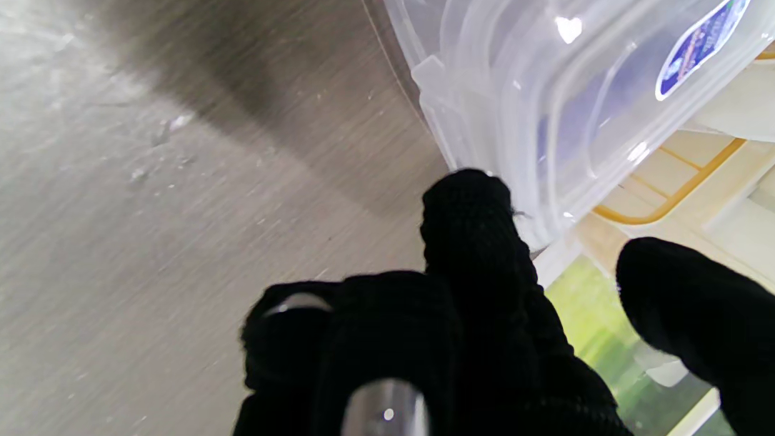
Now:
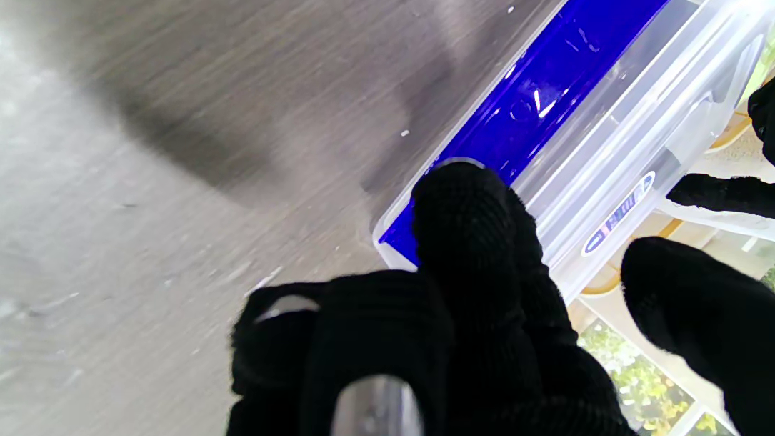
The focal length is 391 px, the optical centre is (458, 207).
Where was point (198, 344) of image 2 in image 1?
[124, 188]
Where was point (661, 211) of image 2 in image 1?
[717, 131]
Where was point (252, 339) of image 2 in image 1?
on the gripper
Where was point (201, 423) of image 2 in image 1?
[165, 310]
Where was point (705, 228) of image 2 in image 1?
[774, 146]
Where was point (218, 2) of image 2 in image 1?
out of view
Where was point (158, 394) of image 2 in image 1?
[86, 254]
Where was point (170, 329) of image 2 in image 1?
[68, 149]
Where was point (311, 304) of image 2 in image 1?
on the gripper
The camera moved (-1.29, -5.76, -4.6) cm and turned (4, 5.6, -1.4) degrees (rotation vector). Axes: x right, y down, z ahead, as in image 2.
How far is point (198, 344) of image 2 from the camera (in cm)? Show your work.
Same point in image 1: (124, 188)
Lens distortion: small
Without the rotation = (124, 188) rotated by (-4, -5.6, 1.4) degrees = (53, 205)
Parallax in x = 53 - 198 = -145 px
Pixels from centre = 53 - 458 = -405 px
Depth = (focal length * move right - pixels from centre * move ahead) / parallax = (391 * (-1.29) - (-405) * (-4.6)) / (-145) = (-504.39 - 1863) / (-145) = -2367.39 / (-145) = 16.3 cm
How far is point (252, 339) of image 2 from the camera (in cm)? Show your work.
Same point in image 1: it moves with the camera, so can't triangulate
Depth by eye ~ 5.9 cm
